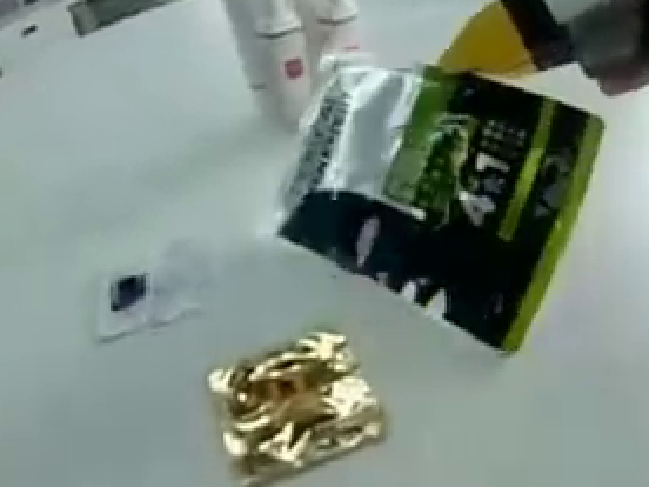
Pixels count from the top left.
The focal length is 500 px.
- Do you think the point at <31, 48> or the green pouch at pixel <443, 194> is closer to the camera?
= green pouch at pixel <443, 194>
- Which of the point at <525, 170> and the point at <368, 229> is at the greater distance from the camera?
= point at <368, 229>
- Which sits in front relative to the camera, the point at <490, 443> or the point at <231, 295>?
= point at <490, 443>
- Between the point at <612, 111> and the point at <539, 142>, which is at greater depth?
= point at <612, 111>
